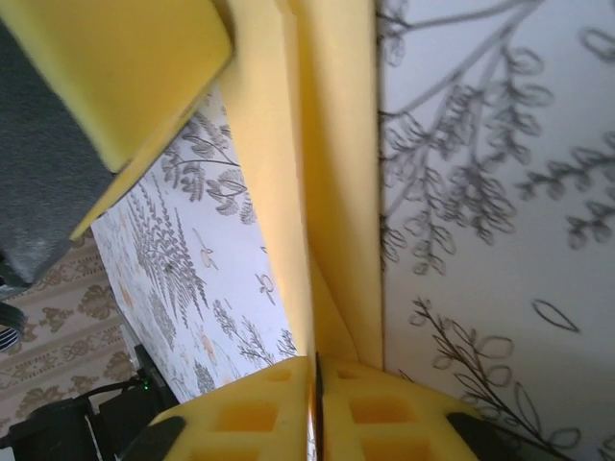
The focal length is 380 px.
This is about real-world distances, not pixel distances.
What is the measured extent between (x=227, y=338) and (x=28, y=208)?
4.37 inches

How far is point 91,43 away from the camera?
2.57 inches

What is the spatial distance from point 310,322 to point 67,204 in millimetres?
57

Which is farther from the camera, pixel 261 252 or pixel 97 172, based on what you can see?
pixel 261 252

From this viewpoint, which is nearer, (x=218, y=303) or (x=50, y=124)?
(x=50, y=124)

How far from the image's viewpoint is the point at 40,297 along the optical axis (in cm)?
61.9

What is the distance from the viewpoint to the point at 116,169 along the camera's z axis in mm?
71

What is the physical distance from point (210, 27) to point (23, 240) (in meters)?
0.059

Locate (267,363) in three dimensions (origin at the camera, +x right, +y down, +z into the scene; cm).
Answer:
(-1.6, 4.9, 13.8)

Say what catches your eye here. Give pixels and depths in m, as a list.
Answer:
- paper (335, 173): 0.071 m

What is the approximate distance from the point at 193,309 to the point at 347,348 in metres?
0.139

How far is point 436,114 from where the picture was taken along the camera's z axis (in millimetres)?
53

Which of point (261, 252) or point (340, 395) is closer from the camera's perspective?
point (340, 395)

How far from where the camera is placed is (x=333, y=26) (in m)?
0.061

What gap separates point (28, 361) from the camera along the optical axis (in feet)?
2.054

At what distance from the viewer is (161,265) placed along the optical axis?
0.763 ft

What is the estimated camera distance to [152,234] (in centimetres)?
22.9

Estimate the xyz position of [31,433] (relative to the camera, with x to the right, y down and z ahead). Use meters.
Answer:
(-0.263, 0.192, 0.350)
